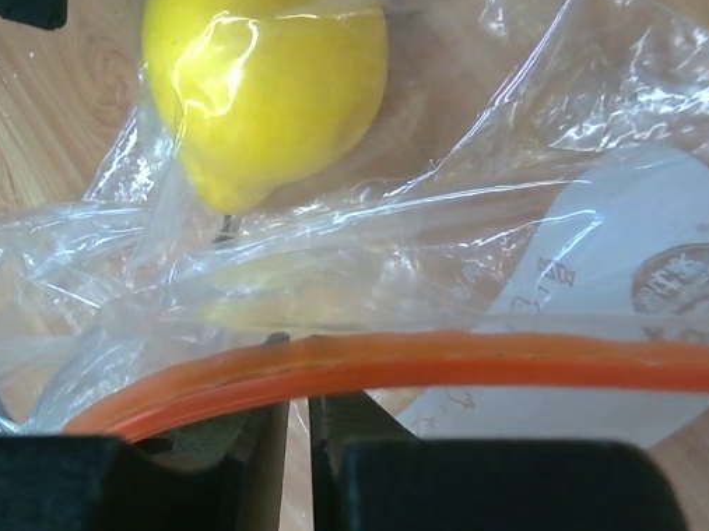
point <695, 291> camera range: 6.2in
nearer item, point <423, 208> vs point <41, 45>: point <423, 208>
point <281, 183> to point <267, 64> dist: 1.6in
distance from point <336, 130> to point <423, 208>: 1.7in
